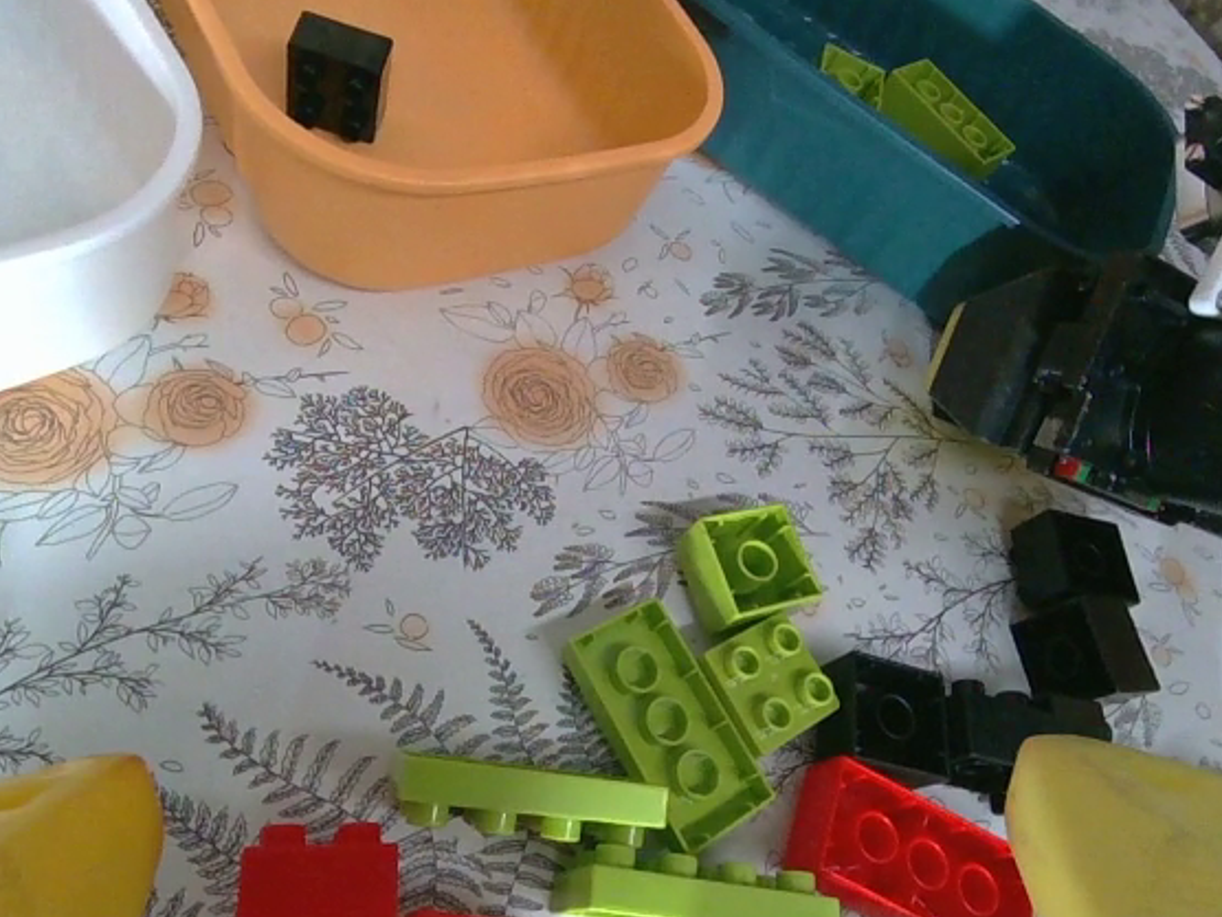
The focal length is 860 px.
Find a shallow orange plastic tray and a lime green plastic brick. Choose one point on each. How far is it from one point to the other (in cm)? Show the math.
Shallow orange plastic tray: at (550, 80), depth ≈ 35.3 cm
Lime green plastic brick: at (673, 737), depth ≈ 23.4 cm
Offset in the image plane ≈ 23.8 cm
Depth offset = 35.3 − 23.4 = 11.9 cm
Total distance = √(offset in the image plane² + depth offset²) = √(23.8² + 11.9²) = 26.6 cm
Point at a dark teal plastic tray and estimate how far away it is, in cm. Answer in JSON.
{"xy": [1082, 188], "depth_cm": 41.1}
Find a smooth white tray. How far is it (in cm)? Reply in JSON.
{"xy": [27, 113], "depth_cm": 27.1}
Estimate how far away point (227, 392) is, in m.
0.252
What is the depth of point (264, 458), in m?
0.246
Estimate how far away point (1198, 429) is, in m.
0.233
